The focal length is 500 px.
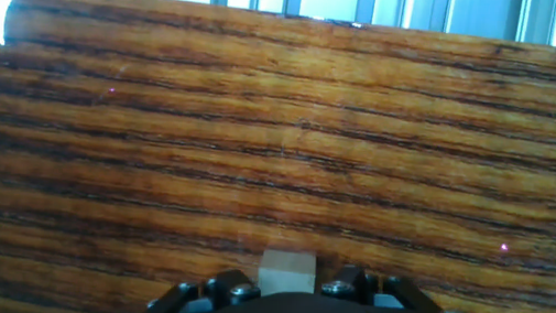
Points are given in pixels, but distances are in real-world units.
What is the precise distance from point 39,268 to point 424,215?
22.3 centimetres

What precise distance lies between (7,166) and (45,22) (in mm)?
85

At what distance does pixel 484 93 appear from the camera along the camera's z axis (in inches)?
10.38

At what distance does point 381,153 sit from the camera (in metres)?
0.27

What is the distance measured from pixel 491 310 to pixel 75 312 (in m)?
0.24

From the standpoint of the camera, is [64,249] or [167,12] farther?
[64,249]

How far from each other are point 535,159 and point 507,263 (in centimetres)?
6.0

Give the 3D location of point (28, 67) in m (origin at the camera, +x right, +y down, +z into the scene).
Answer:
(-0.140, -0.050, 0.286)

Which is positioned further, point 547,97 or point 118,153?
point 118,153

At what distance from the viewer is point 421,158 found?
271 mm

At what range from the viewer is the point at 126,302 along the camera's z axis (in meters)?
0.30

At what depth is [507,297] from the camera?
0.902 ft

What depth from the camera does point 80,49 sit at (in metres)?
0.28

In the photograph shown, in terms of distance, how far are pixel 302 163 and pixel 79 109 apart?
0.13 metres

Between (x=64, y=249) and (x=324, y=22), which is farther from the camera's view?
(x=64, y=249)

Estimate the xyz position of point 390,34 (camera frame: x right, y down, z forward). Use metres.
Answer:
(0.061, -0.066, 0.265)

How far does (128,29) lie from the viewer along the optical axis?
10.94 inches

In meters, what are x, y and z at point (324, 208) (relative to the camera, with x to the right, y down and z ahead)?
(0.026, 0.029, 0.279)

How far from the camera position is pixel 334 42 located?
0.880ft

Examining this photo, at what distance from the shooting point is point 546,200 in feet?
0.88

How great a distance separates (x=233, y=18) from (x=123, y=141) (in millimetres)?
93
